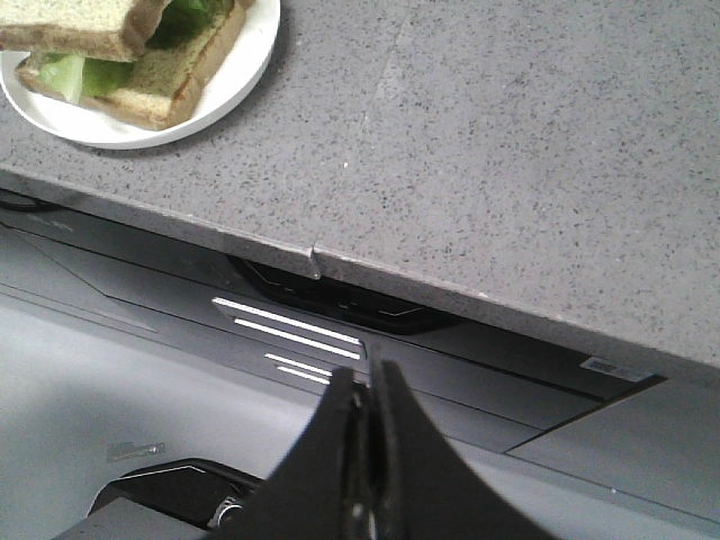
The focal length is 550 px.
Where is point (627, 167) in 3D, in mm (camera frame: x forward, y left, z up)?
(315, -153, 51)

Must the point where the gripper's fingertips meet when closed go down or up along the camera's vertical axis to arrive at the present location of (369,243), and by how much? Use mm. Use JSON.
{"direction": "up", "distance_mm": 39}

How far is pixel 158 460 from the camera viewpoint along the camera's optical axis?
1.094 metres

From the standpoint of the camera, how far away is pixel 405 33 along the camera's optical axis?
0.366 meters

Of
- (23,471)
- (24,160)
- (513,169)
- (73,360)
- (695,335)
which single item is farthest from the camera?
(73,360)

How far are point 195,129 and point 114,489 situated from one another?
929 millimetres

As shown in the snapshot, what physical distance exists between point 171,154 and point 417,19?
0.183 meters

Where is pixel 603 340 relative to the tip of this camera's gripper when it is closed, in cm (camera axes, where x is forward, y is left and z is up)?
(16.8, -12.3, -1.1)

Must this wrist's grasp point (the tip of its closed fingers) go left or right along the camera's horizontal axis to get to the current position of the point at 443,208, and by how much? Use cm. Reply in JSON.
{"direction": "right", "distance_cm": 4.6}

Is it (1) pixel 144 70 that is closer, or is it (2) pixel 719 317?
(2) pixel 719 317

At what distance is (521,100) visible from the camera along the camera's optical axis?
13.31 inches

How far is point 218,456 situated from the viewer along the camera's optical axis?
109.1 centimetres

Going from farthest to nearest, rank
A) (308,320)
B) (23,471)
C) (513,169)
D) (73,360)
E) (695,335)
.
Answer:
(73,360) > (23,471) > (308,320) > (513,169) > (695,335)

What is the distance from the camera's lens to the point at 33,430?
113.3 centimetres

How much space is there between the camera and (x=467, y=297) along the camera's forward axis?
0.965 ft

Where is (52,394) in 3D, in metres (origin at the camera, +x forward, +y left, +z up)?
(1.161, 0.632, -0.285)

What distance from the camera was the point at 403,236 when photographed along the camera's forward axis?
30.7 centimetres

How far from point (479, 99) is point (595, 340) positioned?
15.7cm

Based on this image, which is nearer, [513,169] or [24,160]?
[513,169]

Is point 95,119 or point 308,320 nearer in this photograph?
point 95,119

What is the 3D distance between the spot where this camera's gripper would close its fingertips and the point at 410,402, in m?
0.023

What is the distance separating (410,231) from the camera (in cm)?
30.8

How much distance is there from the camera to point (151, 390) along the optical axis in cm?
115.2

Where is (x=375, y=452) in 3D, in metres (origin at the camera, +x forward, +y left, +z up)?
(0.096, -0.003, -0.034)

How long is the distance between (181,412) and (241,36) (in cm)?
93.2

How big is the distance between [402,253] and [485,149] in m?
0.083

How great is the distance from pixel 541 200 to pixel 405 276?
8.8cm
